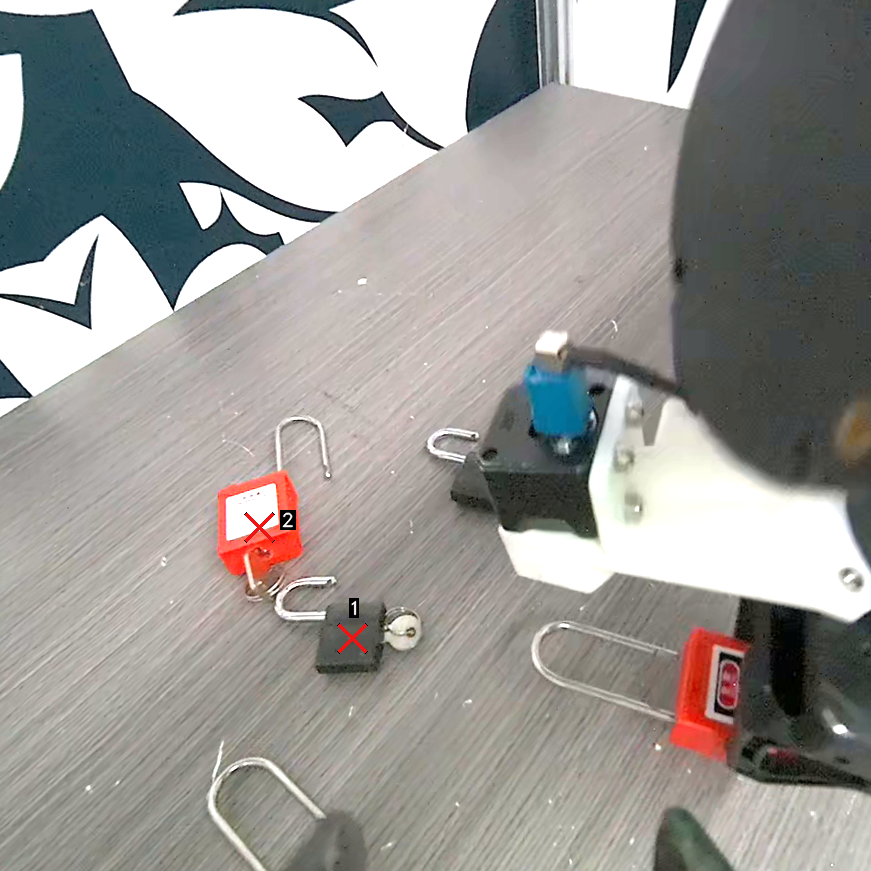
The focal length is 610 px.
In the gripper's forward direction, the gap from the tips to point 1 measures 169 mm.
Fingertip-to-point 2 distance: 264 mm.
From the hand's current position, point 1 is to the left.
